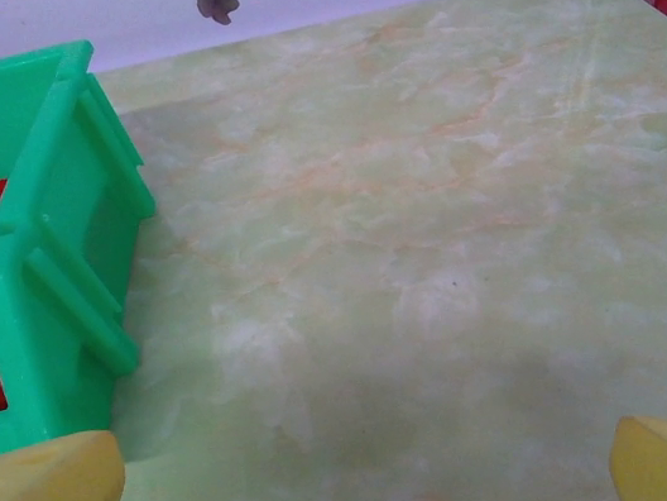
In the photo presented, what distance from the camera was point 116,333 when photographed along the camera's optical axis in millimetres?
180

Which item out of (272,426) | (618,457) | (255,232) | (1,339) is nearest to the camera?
(618,457)

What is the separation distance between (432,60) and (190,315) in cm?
22.2

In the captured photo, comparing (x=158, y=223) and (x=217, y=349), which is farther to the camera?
(x=158, y=223)

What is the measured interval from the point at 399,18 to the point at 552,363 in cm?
29.0

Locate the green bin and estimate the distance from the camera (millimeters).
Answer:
[54, 280], 146 millimeters

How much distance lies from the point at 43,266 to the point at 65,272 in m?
0.01

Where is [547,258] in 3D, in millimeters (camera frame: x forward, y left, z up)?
(197, -87, -3)

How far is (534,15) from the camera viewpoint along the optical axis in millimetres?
334

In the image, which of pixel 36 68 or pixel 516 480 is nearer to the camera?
pixel 516 480

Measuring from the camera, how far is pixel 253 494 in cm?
15.6

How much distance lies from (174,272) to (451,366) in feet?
0.43

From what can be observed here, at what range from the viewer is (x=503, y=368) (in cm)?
16.9

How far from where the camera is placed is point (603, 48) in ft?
0.96

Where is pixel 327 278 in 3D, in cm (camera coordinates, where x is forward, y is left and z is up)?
(21.0, 0.2, -1.2)

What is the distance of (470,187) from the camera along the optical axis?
23.2 centimetres

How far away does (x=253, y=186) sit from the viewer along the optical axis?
260 mm

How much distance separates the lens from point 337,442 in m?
0.16
